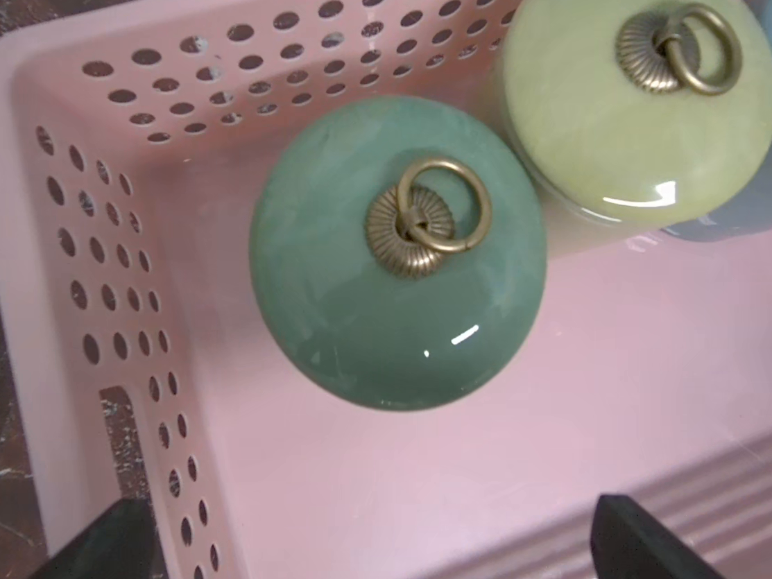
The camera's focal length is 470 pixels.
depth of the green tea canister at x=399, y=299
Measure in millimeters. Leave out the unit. 112
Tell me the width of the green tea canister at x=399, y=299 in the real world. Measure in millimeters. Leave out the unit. 78
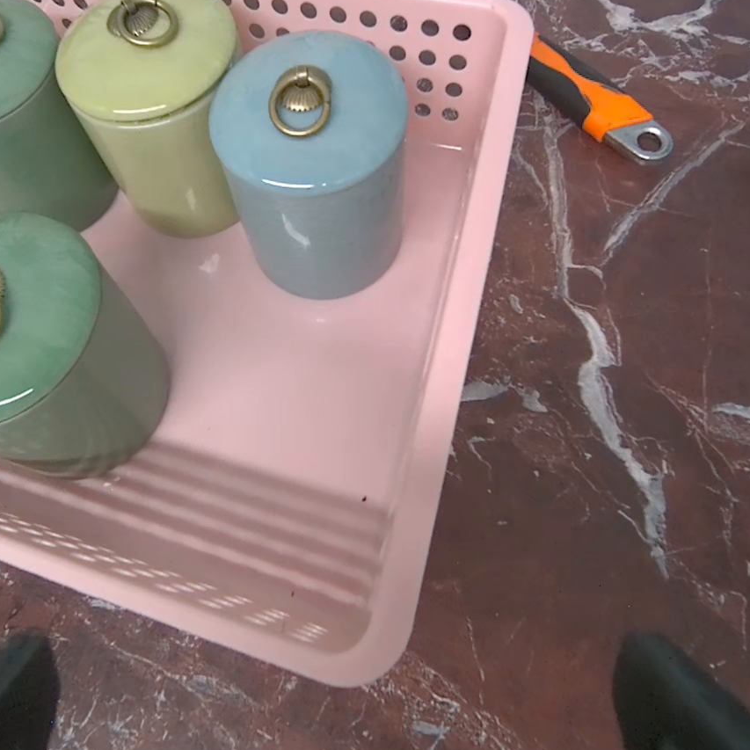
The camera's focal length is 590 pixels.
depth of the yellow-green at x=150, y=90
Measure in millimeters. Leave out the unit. 241
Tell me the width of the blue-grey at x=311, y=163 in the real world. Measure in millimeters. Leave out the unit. 71
